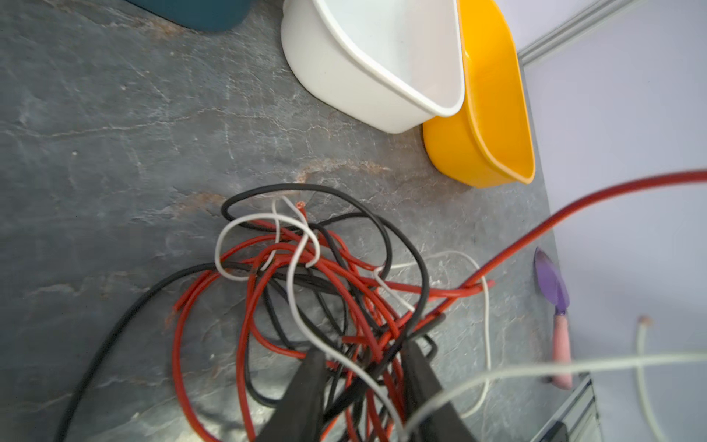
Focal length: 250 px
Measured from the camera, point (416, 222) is 25.7 centimetres away.
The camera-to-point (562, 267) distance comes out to 55.9 centimetres.
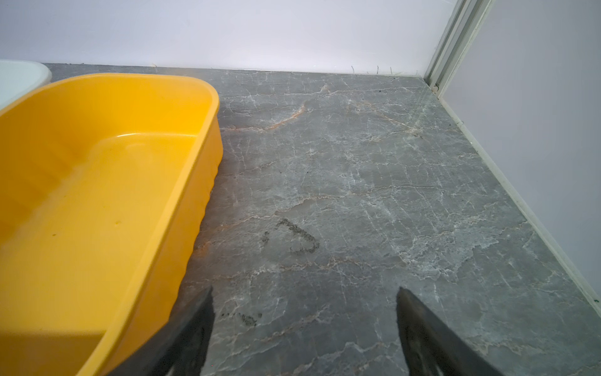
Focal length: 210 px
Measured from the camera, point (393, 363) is 13.8 centimetres away.
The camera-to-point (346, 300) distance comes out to 15.8 centimetres.
